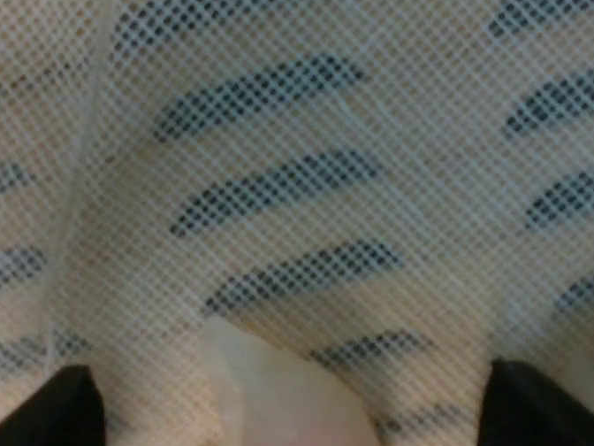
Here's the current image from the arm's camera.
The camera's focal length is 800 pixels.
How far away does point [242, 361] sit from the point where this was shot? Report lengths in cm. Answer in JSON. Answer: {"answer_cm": 11.6}
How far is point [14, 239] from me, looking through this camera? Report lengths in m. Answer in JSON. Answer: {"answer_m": 0.116}
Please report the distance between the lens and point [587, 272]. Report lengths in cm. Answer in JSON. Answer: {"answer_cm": 11.5}
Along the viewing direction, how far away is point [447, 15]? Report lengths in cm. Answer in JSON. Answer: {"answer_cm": 10.6}
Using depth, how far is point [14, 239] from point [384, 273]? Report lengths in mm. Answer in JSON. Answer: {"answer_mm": 54}
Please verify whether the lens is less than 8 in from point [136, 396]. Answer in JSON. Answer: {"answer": true}
